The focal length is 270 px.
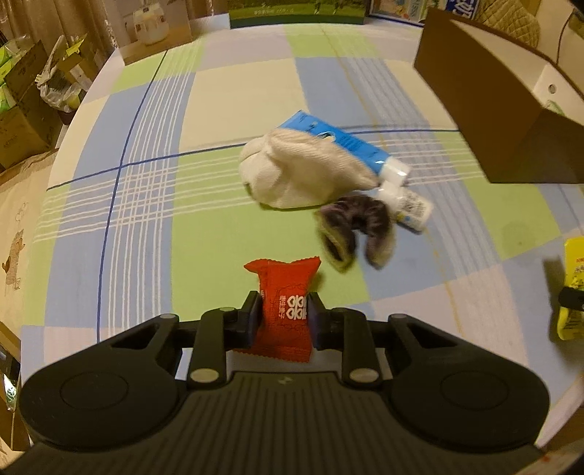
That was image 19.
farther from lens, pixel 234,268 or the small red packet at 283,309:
Pixel 234,268.
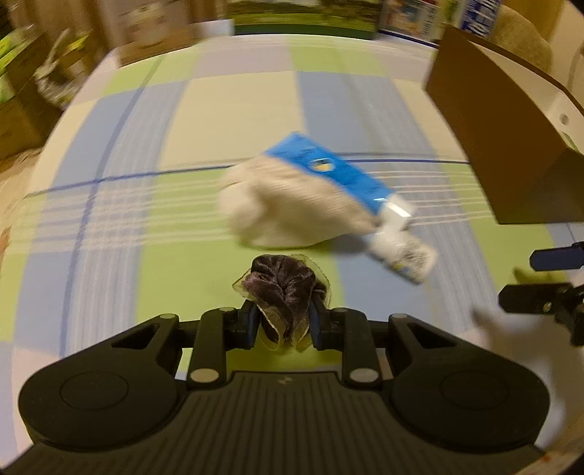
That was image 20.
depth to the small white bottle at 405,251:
17.5cm.
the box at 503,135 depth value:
19.5cm.
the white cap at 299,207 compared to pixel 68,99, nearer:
The white cap at 299,207.
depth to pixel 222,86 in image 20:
30.5cm.
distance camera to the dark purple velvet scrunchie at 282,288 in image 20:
13.5cm.
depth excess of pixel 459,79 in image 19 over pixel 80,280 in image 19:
5.3cm.
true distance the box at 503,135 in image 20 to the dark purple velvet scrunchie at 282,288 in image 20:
26.0cm.
